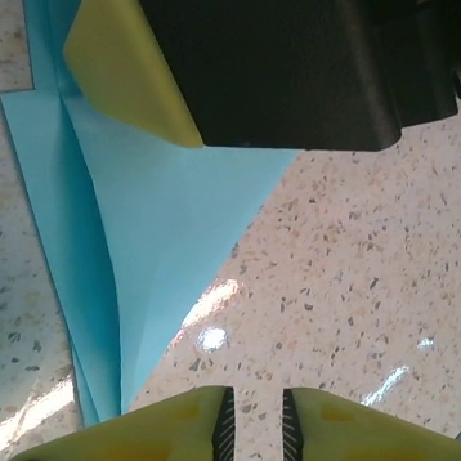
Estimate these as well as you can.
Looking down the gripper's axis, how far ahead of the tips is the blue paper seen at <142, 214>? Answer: 5.2 cm more.
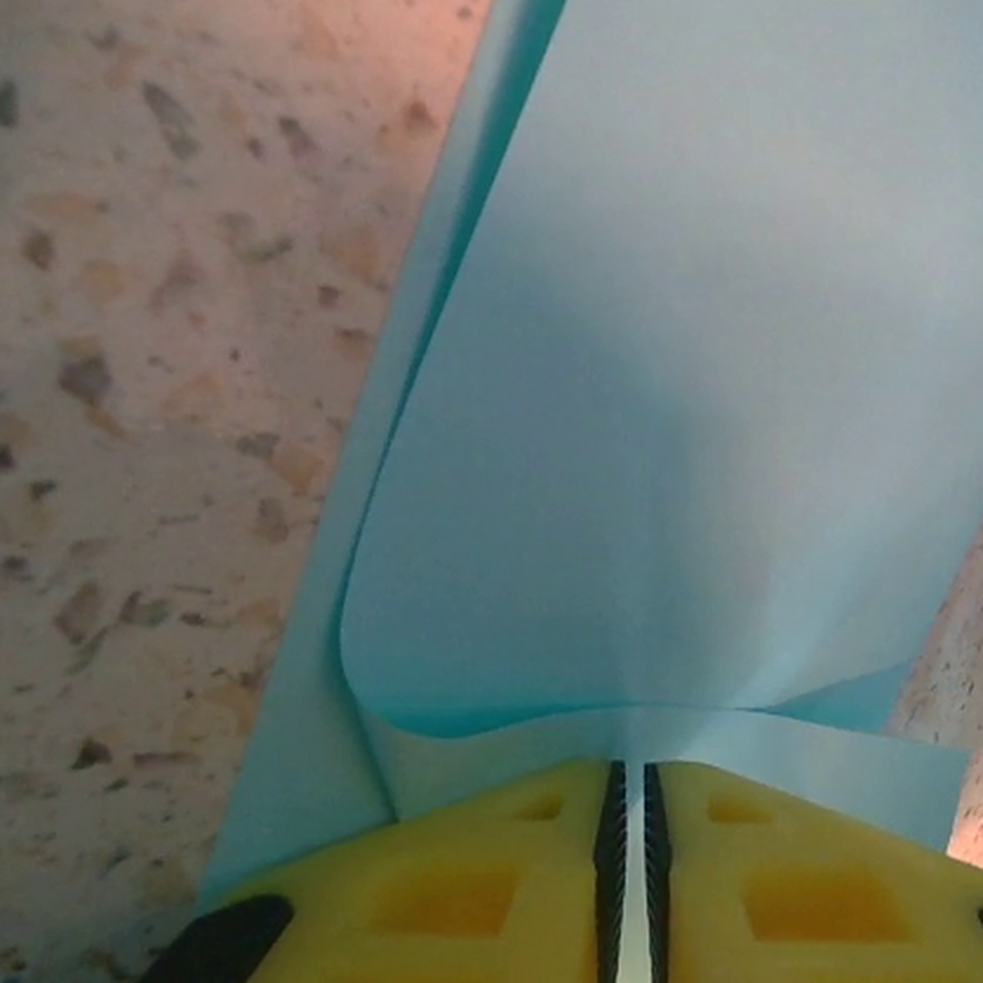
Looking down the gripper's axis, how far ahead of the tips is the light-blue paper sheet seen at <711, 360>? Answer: 1.2 cm more.
